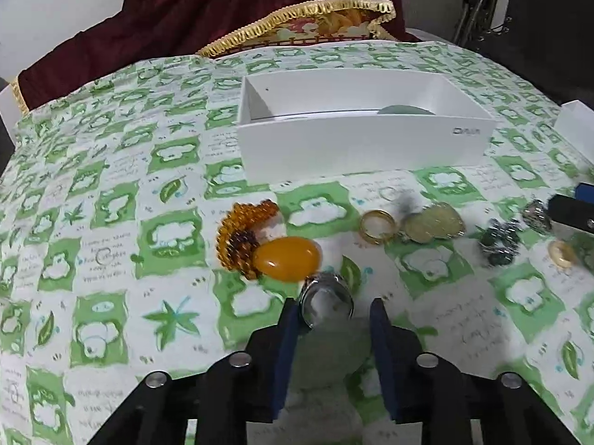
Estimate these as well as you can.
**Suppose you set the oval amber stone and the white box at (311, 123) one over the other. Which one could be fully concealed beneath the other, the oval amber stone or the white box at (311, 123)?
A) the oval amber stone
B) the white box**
A

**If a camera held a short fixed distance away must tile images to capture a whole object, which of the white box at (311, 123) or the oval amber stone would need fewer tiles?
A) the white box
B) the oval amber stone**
B

